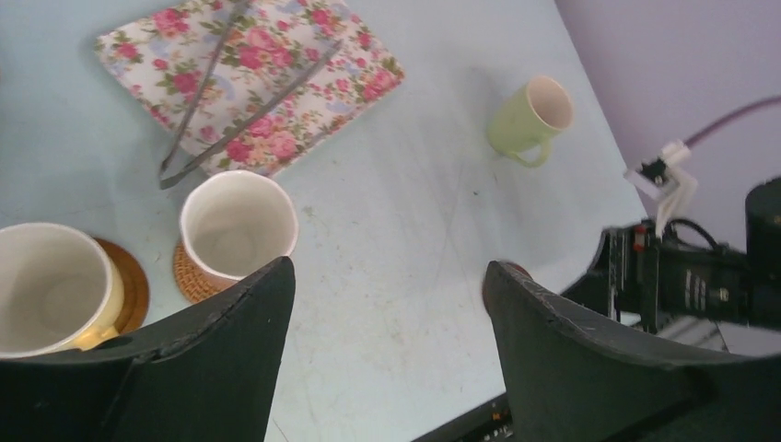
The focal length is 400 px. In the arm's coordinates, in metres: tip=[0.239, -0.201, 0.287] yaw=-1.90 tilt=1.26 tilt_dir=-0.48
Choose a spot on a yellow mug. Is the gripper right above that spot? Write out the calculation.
Yellow mug: pixel (61, 280)
Spot straight below the gripper: (271, 329)
Error right in the image ≈ -0.170 m
Error up in the image ≈ 0.031 m
Image right, in the arm's axes = (cos(yaw), sin(yaw)) = (cos(-1.90), sin(-1.90)) = (-0.323, -0.946)
Image up, in the arm's axes = (-sin(yaw), cos(yaw)) = (0.946, -0.323)
Move = error right × image right + error up × image up = -0.170 × (-0.323, -0.946) + 0.031 × (0.946, -0.323) = (0.084, 0.151) m
Target = tip + move = (0.239, -0.201) + (0.084, 0.151) = (0.323, -0.050) m
Length of the move = √(0.084² + 0.151²) = 0.173 m
Lined up (within 0.02 m)? 0.173 ≥ 0.02, so no
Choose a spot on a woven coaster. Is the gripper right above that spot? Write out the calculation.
Woven coaster: pixel (196, 287)
Spot straight below the gripper: (271, 329)
Error right in the image ≈ -0.072 m
Error up in the image ≈ 0.036 m
Image right, in the arm's axes = (cos(yaw), sin(yaw)) = (cos(-1.90), sin(-1.90)) = (-0.323, -0.946)
Image up, in the arm's axes = (-sin(yaw), cos(yaw)) = (0.946, -0.323)
Move = error right × image right + error up × image up = -0.072 × (-0.323, -0.946) + 0.036 × (0.946, -0.323) = (0.057, 0.056) m
Target = tip + move = (0.239, -0.201) + (0.057, 0.056) = (0.296, -0.145) m
Length of the move = √(0.057² + 0.056²) = 0.080 m
Lined up (within 0.02 m)? 0.080 ≥ 0.02, so no
